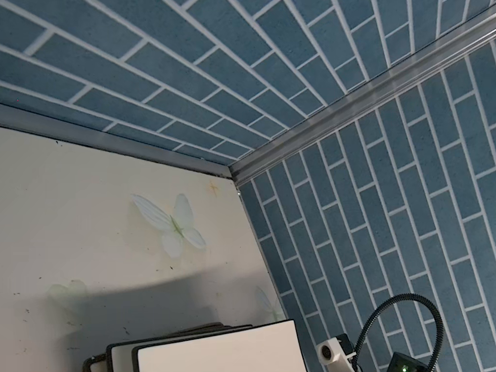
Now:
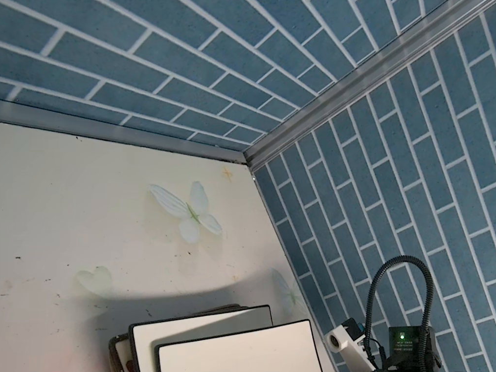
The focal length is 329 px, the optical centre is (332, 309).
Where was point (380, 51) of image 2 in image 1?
[370, 81]
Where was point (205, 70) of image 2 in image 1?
[198, 84]
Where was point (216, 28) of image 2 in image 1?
[214, 45]
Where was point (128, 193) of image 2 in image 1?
[109, 203]
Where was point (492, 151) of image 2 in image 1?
[473, 184]
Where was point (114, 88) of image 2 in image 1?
[101, 94]
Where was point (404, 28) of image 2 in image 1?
[394, 62]
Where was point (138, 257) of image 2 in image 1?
[117, 271]
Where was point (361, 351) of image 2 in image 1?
moved
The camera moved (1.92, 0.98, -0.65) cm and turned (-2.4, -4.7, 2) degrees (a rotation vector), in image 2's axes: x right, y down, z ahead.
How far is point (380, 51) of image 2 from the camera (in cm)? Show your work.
Match in image 1: (370, 81)
Lens distortion: small, but non-square pixels can throw off triangulation
Depth ≈ 56.8 cm
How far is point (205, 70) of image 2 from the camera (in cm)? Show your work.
Match in image 1: (198, 84)
Lens distortion: small, but non-square pixels can throw off triangulation
Depth ≈ 41.7 cm
